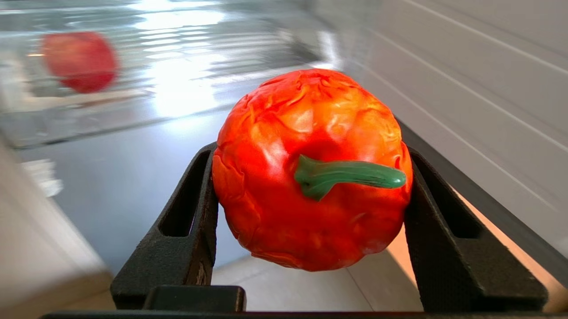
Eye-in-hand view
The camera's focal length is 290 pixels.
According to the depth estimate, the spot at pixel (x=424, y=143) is 0.360 m from the camera.
